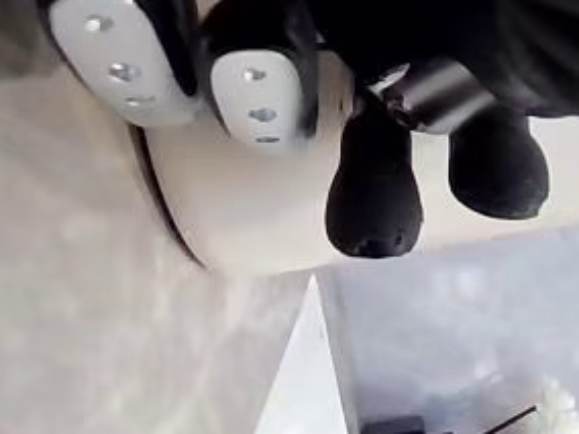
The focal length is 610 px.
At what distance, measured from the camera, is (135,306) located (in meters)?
0.108

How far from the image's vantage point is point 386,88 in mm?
91

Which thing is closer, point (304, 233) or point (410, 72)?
point (410, 72)

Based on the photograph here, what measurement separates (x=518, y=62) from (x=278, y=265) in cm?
10.6

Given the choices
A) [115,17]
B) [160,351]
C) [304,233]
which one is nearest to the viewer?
[115,17]

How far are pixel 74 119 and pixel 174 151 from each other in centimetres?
4.3

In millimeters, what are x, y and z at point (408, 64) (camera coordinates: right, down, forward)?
(18, -22, 86)

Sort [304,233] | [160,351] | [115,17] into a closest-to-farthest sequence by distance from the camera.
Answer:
[115,17], [160,351], [304,233]

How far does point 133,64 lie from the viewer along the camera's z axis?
9.1cm

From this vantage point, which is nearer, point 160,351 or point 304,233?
point 160,351

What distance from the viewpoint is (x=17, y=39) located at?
86mm

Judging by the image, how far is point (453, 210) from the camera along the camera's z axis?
14.7cm

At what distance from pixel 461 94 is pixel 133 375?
66 millimetres

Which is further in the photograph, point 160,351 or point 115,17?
point 160,351

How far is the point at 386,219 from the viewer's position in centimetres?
10.2

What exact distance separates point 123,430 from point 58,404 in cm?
1.7

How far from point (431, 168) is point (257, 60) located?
0.063 metres

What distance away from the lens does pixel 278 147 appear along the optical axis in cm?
11.3

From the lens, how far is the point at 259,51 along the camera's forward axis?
0.285ft

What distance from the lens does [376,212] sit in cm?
10.2

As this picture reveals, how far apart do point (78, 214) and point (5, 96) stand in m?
0.021

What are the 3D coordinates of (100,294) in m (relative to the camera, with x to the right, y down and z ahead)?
(-0.028, 0.011, 0.098)

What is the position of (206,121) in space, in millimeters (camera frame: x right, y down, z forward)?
(-18, -21, 138)
